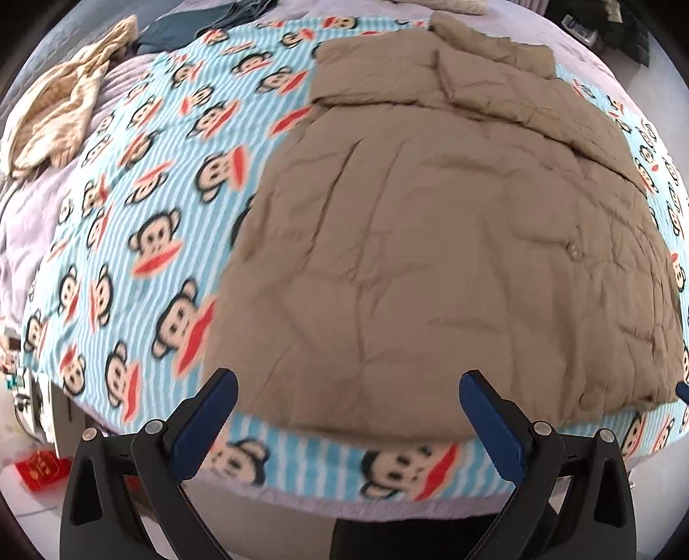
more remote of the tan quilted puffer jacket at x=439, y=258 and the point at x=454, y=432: tan quilted puffer jacket at x=439, y=258
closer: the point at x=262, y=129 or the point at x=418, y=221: point at x=418, y=221
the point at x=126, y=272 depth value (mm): 222
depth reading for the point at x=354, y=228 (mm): 185
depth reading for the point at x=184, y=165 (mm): 260
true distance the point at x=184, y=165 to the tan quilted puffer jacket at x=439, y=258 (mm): 313
